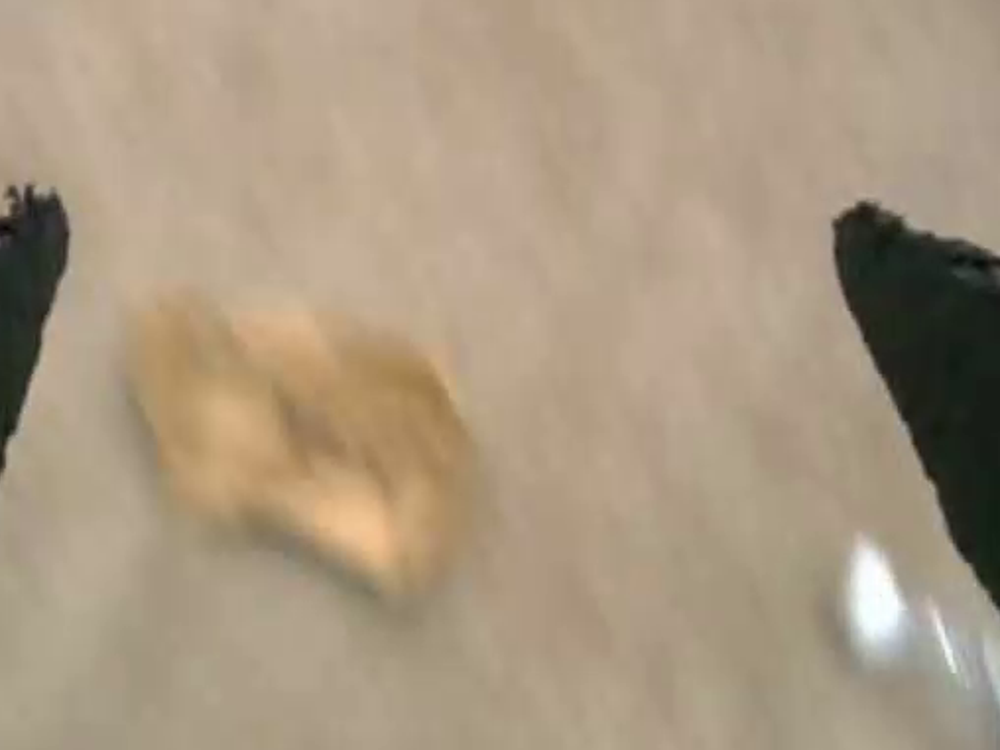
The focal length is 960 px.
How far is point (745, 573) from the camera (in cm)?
51.9
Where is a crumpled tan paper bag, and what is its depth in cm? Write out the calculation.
Location: (298, 457)
Edges: (124, 356), (471, 495)
Size in the image = √((471 − 124)² + (495 − 356)²) = 374 px
True size ≈ 19.8 cm
Depth = focal length × true size / size in the image = 960 × 19.8 / 374 = 50.8 cm
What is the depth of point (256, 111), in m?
0.65
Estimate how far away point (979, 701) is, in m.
0.49
